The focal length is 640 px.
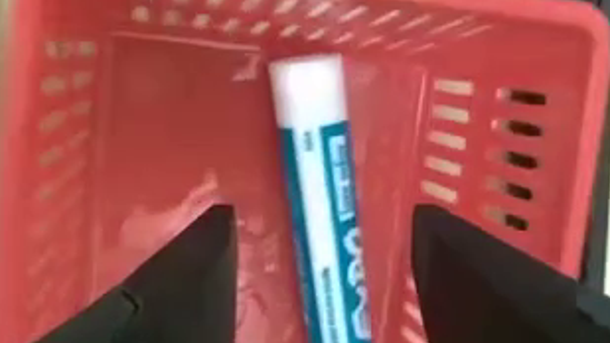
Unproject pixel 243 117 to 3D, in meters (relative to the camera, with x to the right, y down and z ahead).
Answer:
(-0.016, -0.014, 0.167)

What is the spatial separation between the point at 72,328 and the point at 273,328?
120 mm

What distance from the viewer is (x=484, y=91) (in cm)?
15.9

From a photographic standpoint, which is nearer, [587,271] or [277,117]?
[277,117]

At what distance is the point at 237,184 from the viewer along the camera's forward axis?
6.71 inches

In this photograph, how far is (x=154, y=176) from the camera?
6.44 inches

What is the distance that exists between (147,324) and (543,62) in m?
0.107

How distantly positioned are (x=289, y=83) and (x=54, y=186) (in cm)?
5.8

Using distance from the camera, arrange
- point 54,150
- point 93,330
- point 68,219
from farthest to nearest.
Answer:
point 68,219, point 54,150, point 93,330

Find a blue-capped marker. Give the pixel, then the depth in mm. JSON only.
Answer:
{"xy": [324, 249], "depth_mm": 159}

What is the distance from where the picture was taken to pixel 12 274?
0.358ft

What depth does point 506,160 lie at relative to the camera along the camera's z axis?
0.507ft

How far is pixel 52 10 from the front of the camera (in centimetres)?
10.7

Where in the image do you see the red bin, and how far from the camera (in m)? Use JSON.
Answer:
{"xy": [103, 54], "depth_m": 0.150}

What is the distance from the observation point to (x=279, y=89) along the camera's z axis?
0.154m

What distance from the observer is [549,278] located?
79 mm

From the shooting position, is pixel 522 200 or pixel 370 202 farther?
pixel 370 202

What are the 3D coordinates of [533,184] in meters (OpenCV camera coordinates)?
(0.050, 0.003, 0.146)
